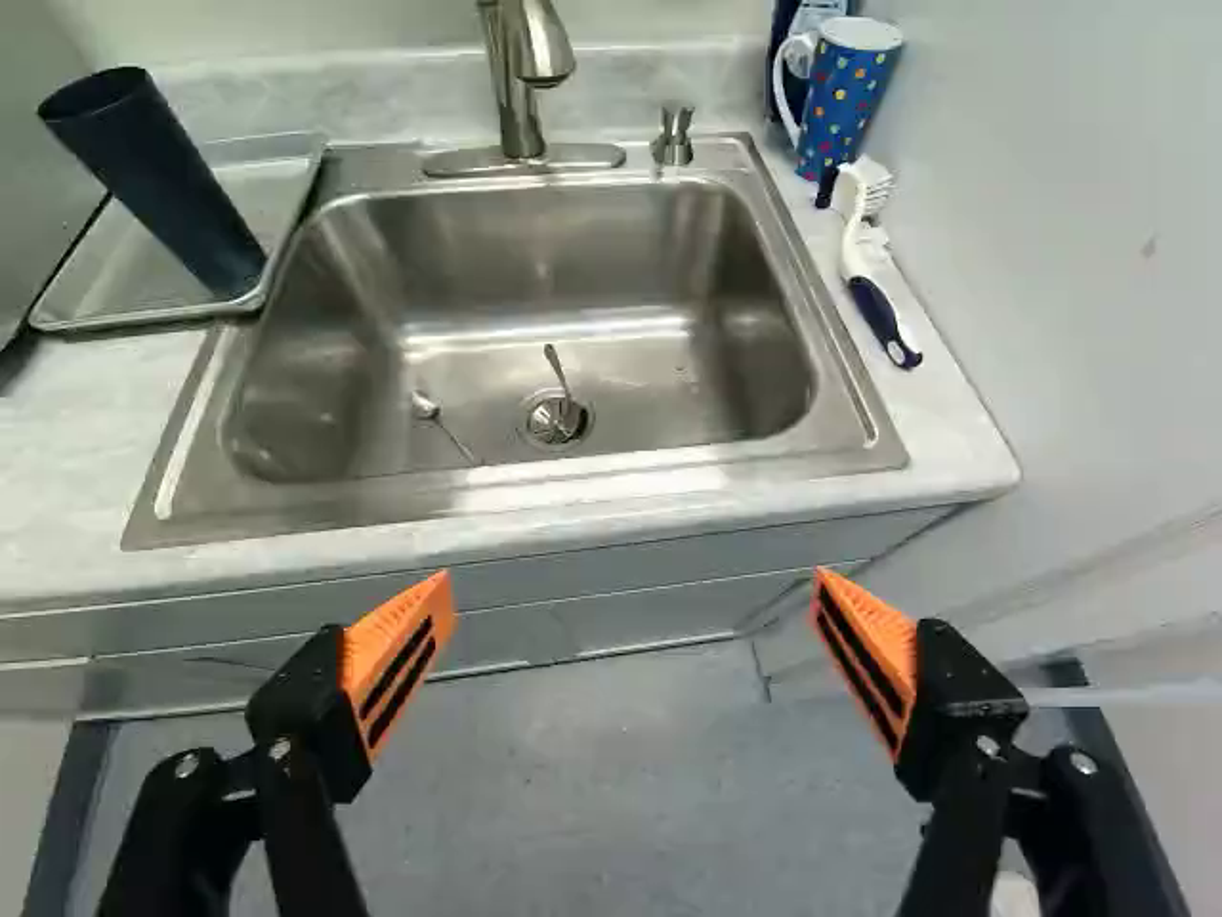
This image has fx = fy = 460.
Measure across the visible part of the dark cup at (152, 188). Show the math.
True size ≈ 7.9 cm
Endpoints: (130, 211), (194, 147)
Apparent size = sqrt((194 - 130)^2 + (211 - 147)^2) = 91 px
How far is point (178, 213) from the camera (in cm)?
40.1
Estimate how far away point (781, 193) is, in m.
0.567
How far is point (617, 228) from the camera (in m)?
0.609
